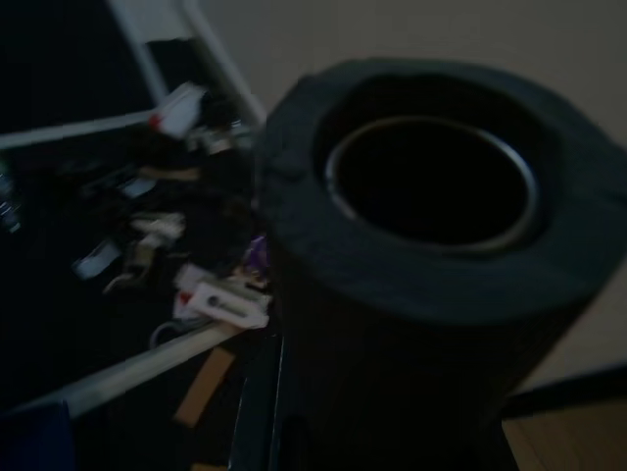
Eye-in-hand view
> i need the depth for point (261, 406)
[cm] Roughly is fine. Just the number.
7
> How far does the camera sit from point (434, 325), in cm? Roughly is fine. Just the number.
3
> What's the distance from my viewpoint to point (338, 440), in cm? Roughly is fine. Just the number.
6
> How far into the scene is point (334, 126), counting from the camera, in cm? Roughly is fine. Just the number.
4
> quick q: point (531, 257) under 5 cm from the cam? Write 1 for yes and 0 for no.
1
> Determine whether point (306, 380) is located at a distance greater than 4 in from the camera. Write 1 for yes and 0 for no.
0
